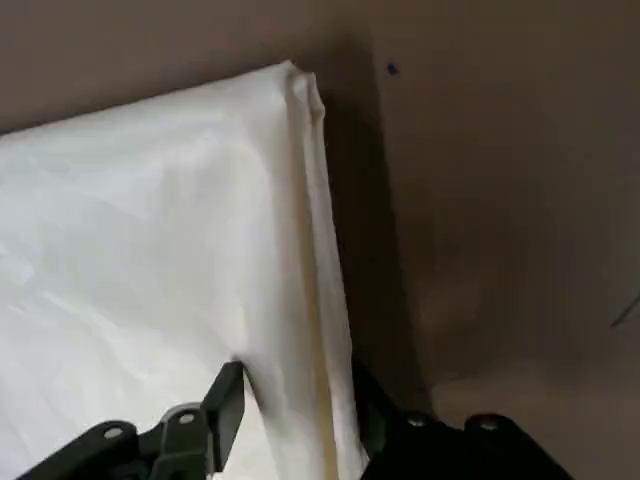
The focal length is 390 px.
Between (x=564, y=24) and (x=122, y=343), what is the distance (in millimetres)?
192

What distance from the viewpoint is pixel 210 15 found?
116 millimetres

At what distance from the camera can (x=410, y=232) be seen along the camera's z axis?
0.407 ft

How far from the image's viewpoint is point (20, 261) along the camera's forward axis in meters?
0.168

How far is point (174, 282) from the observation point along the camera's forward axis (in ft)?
0.477

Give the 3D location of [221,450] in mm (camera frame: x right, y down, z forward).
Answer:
(-31, 65, 119)

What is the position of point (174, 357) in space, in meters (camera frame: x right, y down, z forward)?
(-0.061, 0.048, 0.160)

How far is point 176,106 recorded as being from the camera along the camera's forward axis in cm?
11.5

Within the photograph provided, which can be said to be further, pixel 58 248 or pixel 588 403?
pixel 58 248

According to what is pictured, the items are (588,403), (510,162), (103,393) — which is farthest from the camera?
(103,393)

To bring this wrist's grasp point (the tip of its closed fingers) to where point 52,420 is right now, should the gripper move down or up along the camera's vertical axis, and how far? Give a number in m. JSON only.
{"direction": "down", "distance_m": 0.042}

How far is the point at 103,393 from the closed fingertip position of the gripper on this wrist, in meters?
0.103

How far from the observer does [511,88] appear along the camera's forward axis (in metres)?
0.102

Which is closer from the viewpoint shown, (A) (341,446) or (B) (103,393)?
(A) (341,446)

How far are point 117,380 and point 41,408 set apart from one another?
68 millimetres

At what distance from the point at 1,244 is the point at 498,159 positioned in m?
0.198

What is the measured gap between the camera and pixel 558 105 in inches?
3.97

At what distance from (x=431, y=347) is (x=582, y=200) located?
0.067 m

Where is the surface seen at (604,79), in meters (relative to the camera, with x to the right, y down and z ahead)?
(0.071, -0.041, 0.096)

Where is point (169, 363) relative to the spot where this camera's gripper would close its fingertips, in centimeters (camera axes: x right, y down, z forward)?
(-5.6, -0.3, 0.7)

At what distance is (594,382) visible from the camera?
12.6 centimetres

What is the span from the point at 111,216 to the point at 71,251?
0.031 metres

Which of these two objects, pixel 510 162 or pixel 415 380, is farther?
pixel 415 380

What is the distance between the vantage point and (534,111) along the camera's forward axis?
4.04 inches

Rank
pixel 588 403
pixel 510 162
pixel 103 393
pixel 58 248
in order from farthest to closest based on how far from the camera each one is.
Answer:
1. pixel 103 393
2. pixel 58 248
3. pixel 588 403
4. pixel 510 162

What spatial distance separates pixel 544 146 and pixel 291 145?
6.9cm

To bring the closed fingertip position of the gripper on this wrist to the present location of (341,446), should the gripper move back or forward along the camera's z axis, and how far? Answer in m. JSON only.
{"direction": "back", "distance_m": 0.026}
